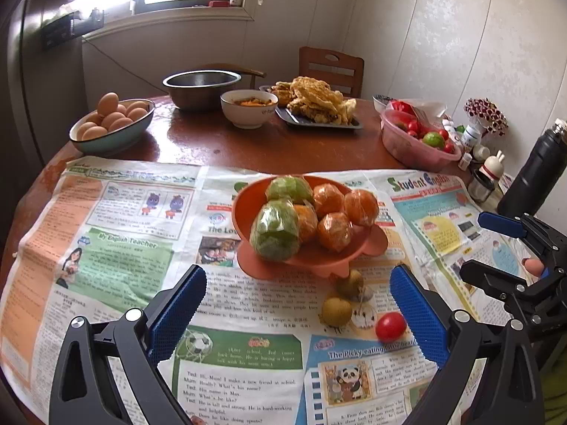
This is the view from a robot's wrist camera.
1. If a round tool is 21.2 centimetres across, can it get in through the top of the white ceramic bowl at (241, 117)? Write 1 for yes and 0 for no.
0
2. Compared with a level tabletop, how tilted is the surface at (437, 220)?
0 degrees
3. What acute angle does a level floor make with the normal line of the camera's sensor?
45 degrees
